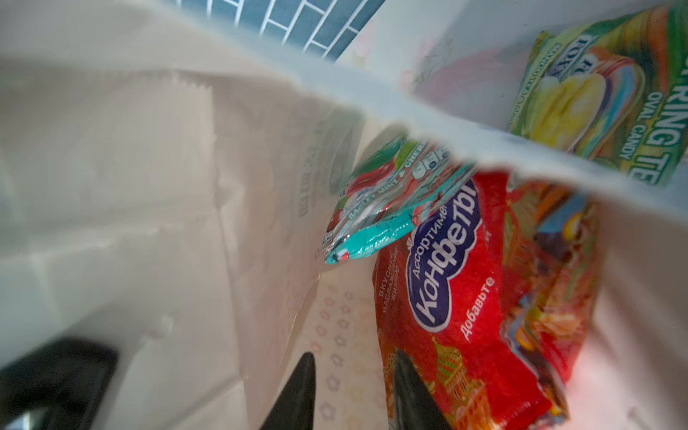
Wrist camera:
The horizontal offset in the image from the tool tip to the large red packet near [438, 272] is 6.1 cm right.
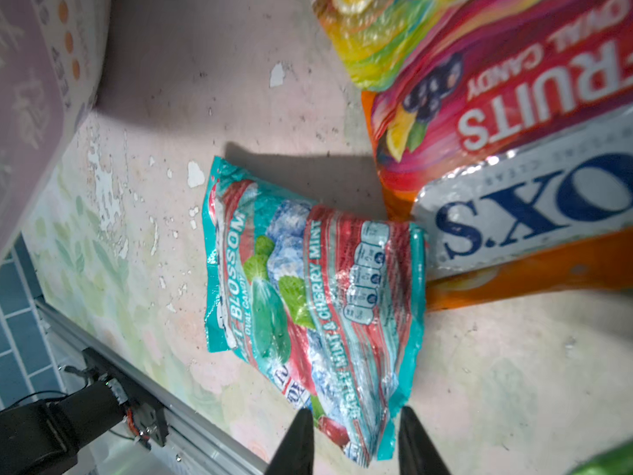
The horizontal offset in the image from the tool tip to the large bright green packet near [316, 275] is 1.3 cm left.
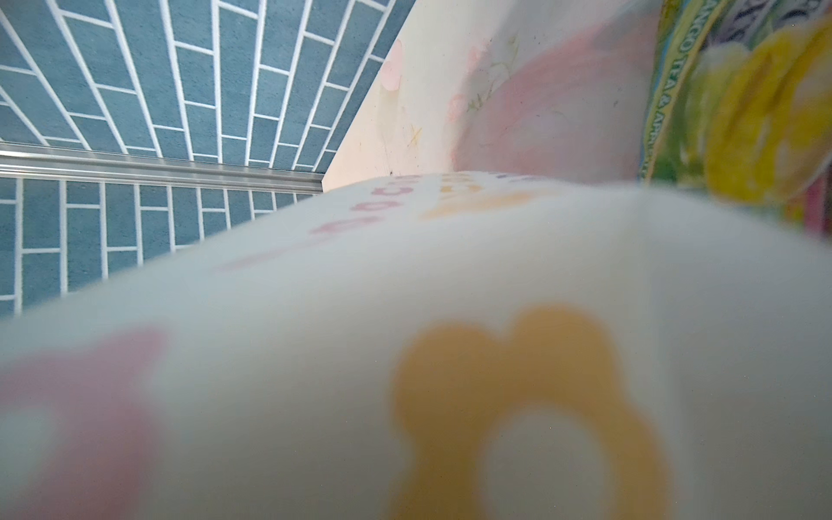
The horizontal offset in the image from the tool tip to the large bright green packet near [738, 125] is 10.9 cm right.
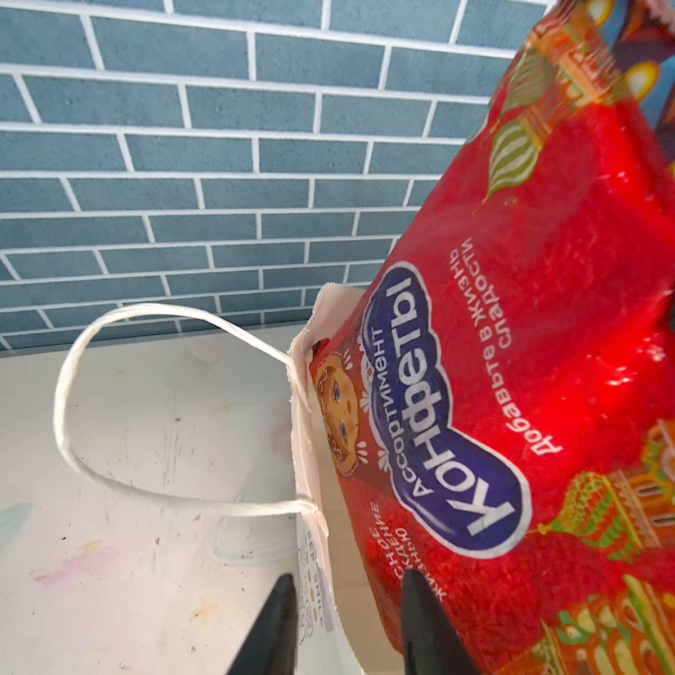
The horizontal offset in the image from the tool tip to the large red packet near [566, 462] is 6.5 cm right.
